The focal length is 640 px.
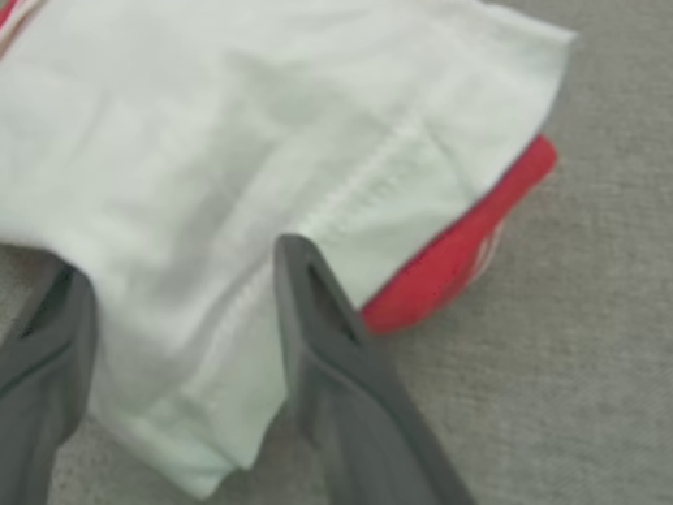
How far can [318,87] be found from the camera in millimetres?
108

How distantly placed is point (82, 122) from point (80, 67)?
13mm

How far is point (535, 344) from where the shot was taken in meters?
0.145

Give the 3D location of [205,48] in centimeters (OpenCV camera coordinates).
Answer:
(-2.2, -3.5, 10.7)

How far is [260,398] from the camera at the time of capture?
10.6 cm

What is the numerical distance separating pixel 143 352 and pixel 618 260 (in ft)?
0.368

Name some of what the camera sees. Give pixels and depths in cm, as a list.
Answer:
- garment (224,94): 10.5 cm

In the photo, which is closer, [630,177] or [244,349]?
[244,349]

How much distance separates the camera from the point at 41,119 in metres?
0.110

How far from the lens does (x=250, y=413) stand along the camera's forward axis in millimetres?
106

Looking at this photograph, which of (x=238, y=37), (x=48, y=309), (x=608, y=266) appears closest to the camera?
(x=48, y=309)

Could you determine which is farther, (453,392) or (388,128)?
(453,392)

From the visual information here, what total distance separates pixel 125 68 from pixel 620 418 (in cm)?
11.3

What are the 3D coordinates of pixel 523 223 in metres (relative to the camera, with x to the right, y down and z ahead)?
(0.044, -0.008, 0.168)

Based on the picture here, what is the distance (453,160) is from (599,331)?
5.9 centimetres

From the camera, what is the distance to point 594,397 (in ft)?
0.450

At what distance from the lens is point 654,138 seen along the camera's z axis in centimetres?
18.9

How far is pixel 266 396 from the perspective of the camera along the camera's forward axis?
0.351 ft
